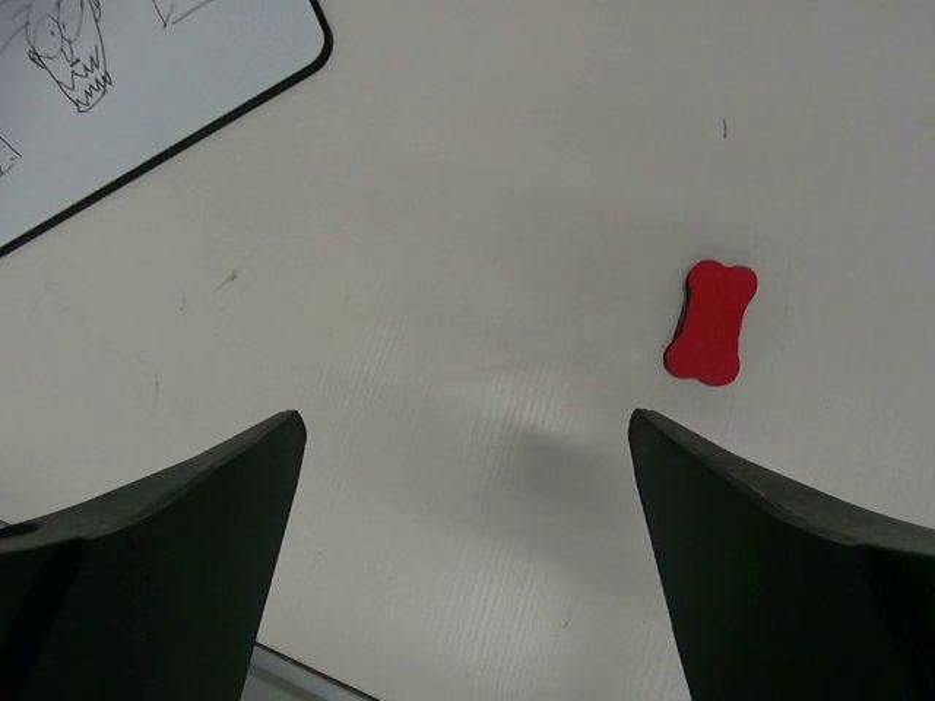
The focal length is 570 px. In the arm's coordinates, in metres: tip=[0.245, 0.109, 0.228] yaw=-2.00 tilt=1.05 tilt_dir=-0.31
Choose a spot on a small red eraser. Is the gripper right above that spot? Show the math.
Small red eraser: at (703, 351)
Spot straight below the gripper: (539, 439)
Gap right in the image ≈ 0.097 m
Gap up in the image ≈ 0.050 m
Image right, in the arm's axes = (cos(yaw), sin(yaw)) = (cos(-2.00), sin(-2.00)) = (-0.416, -0.909)
Image up, in the arm's axes = (-sin(yaw), cos(yaw)) = (0.909, -0.416)
Move = gap right * image right + gap up * image up = 0.097 * (-0.416, -0.909) + 0.050 * (0.909, -0.416) = (0.005, -0.109) m
Goal = tip + move = (0.245, 0.109) + (0.005, -0.109) = (0.250, 0.000) m
Length of the move = sqrt(0.005^2 + (-0.109)^2) = 0.109 m
Lined up (within 0.02 m)? 0.109 >= 0.02, so no
